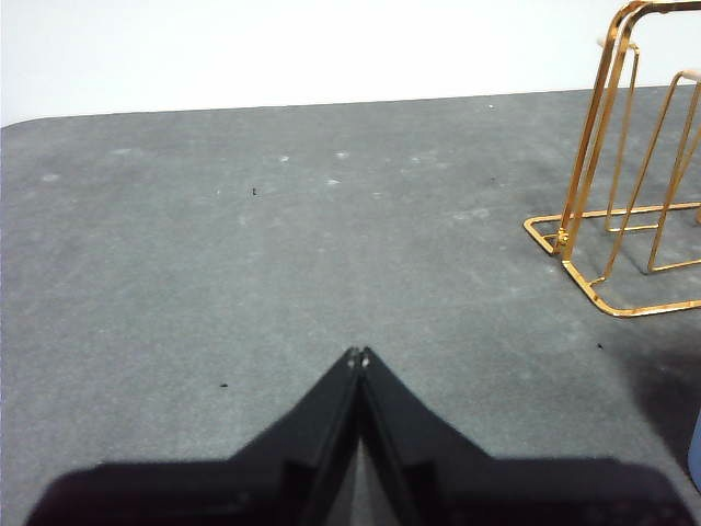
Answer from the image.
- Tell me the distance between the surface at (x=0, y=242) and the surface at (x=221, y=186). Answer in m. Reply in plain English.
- I'd say 0.185 m.
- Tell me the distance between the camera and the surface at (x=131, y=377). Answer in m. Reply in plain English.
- It's roughly 0.279 m from the lens.
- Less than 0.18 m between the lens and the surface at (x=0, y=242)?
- Nope
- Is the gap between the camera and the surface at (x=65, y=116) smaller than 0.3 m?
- Nope
